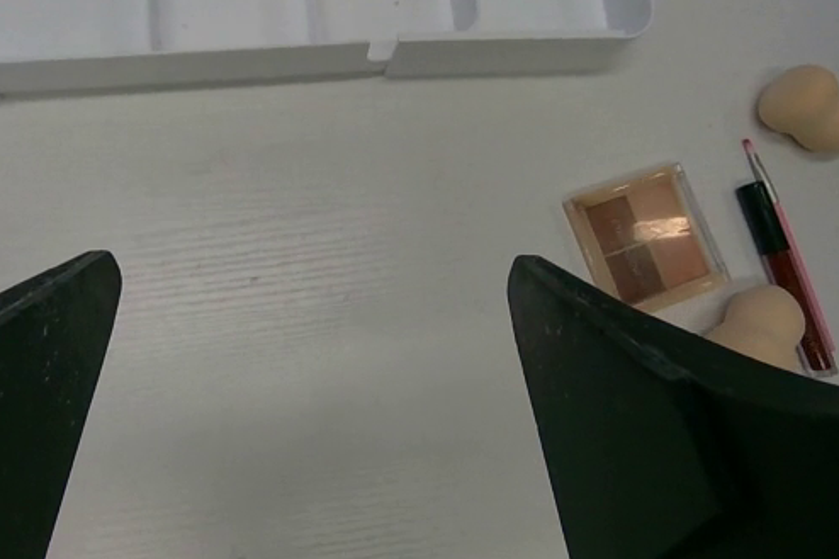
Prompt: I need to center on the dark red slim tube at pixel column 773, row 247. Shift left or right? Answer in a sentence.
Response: For the dark red slim tube at pixel column 773, row 247, it's right.

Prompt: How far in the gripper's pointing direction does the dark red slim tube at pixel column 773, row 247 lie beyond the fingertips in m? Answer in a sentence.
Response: It's 0.115 m.

